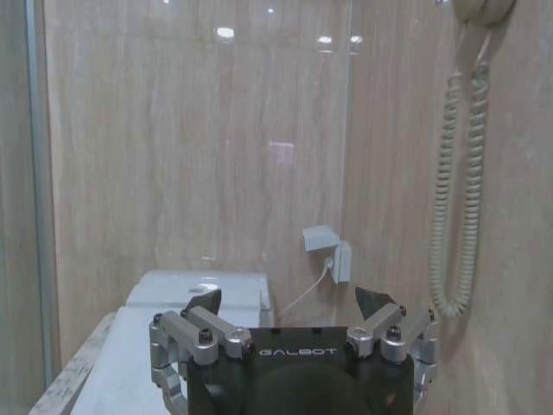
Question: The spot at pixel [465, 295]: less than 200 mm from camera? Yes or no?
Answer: No

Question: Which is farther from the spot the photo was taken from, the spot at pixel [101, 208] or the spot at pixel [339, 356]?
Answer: The spot at pixel [101, 208] is deeper.

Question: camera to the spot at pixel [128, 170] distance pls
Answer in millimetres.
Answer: The camera is 1021 mm from the spot at pixel [128, 170].

